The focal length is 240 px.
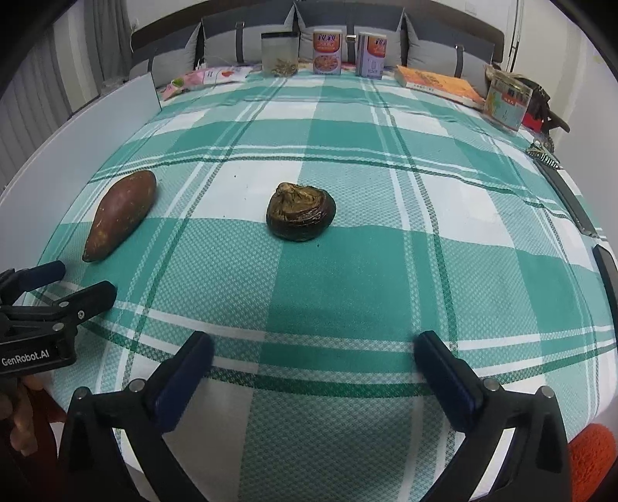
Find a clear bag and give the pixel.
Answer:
(279,52)

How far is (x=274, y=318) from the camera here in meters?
0.116

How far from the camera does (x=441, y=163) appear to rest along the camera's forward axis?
19.8cm

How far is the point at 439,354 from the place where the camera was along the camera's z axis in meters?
0.083

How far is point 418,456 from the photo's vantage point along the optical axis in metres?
0.075

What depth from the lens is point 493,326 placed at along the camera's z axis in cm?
10.8

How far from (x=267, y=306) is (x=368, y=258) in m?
0.063

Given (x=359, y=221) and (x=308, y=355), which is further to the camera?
(x=359, y=221)

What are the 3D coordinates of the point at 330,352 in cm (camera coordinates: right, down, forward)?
(0.9, 4.1, 10.6)

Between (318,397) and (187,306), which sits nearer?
(318,397)

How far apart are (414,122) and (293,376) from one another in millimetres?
322

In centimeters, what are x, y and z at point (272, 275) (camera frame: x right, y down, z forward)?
(-2.2, 0.5, 12.9)

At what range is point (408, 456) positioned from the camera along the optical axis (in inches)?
2.98

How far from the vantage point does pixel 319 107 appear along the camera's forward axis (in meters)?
0.270

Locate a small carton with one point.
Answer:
(371, 56)

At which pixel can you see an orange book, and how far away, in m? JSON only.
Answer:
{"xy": [440, 85], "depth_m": 0.364}

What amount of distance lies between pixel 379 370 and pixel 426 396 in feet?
0.092

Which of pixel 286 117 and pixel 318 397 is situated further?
pixel 286 117

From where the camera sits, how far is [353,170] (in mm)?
183

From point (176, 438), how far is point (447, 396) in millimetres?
123
